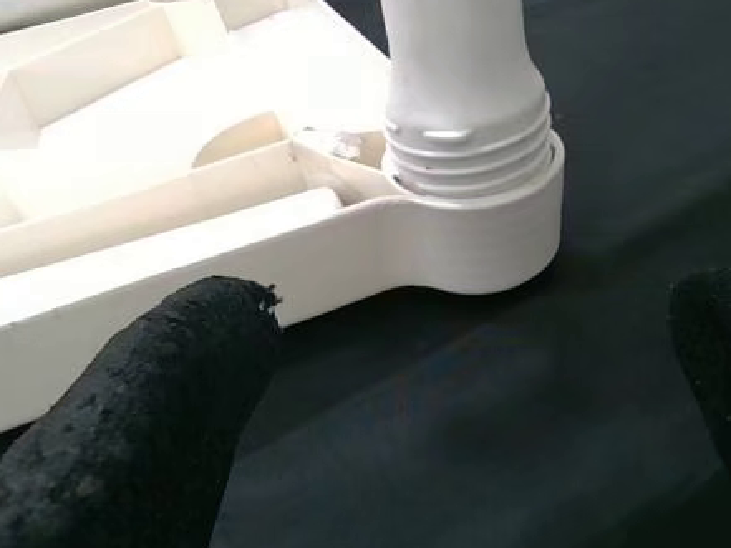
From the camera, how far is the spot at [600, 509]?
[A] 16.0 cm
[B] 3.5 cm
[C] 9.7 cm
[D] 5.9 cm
[A] 16.0 cm
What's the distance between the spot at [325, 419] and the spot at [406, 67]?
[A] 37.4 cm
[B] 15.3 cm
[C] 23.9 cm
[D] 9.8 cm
[D] 9.8 cm
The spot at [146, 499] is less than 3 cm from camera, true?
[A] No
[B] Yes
[A] No
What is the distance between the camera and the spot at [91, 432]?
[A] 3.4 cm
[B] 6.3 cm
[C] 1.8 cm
[B] 6.3 cm
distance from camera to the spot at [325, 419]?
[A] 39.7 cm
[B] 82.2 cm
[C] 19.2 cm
[C] 19.2 cm
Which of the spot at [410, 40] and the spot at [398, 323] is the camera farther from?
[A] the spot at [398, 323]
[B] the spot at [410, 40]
[A] the spot at [398, 323]
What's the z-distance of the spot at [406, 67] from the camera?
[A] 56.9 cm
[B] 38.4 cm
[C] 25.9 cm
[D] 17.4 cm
[D] 17.4 cm
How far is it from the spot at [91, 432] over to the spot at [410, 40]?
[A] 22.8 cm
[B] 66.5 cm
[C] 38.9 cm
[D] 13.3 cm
[D] 13.3 cm
